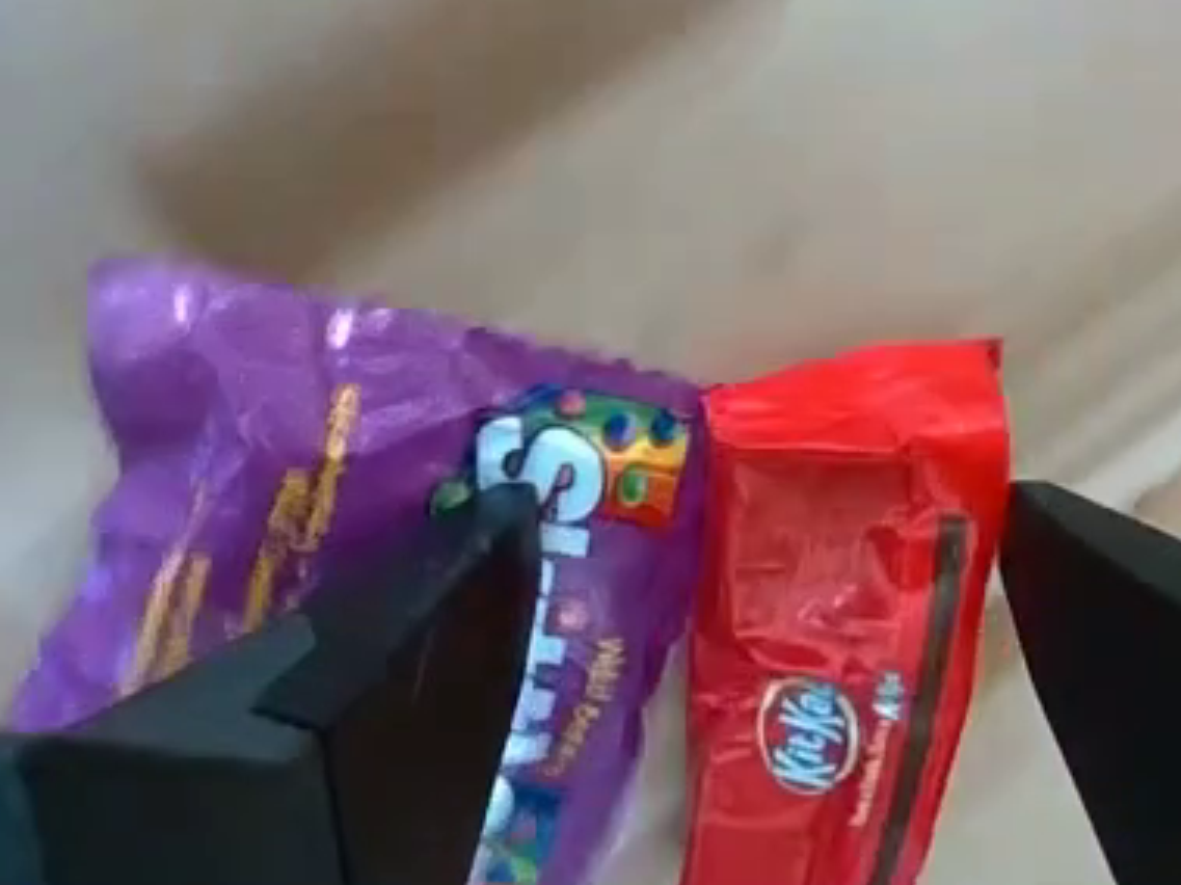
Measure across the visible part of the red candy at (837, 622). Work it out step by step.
Real span ≈ 3.1 cm
Edge pixels: (696, 615), (982, 631)
Span in pixels = √((982 − 696)² + (631 − 615)²) = 286 px
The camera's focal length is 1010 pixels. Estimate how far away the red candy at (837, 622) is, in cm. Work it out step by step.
Depth = focal length × real span / span in pixels = 1010 × 3.1 / 286 = 10.9 cm
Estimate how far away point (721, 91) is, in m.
0.109
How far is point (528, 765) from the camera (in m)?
0.107
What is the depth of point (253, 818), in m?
0.051
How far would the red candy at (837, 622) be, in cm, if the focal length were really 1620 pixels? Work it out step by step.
Depth = focal length × real span / span in pixels = 1620 × 3.1 / 286 = 17.6 cm
